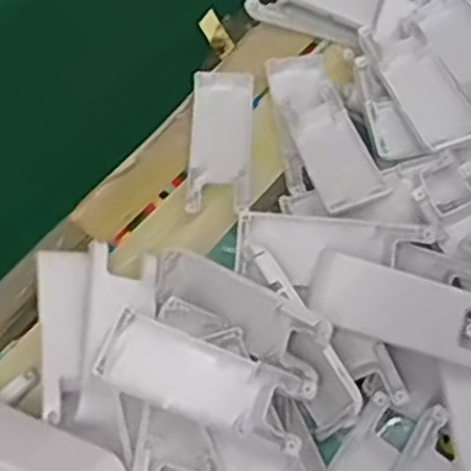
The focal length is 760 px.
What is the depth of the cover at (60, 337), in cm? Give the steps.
Edges: (59, 251), (59, 423)
Real size ≈ 9.2 cm
Size in the image = 423 - 251 = 172 px
Depth = focal length × real size / size in the image = 760 × 9.2 / 172 = 40.7 cm
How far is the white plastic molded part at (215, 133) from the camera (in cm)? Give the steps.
Edges: (204, 71), (196, 212)
Real size ≈ 9.1 cm
Size in the image = √((204 - 196)² + (212 - 71)²) = 141 px
Depth = focal length × real size / size in the image = 760 × 9.1 / 141 = 49.0 cm
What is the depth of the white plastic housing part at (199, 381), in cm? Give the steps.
Edges: (97, 359), (293, 437)
Real size ≈ 10.4 cm
Size in the image = √((293 - 97)² + (437 - 359)²) = 211 px
Depth = focal length × real size / size in the image = 760 × 10.4 / 211 = 37.5 cm
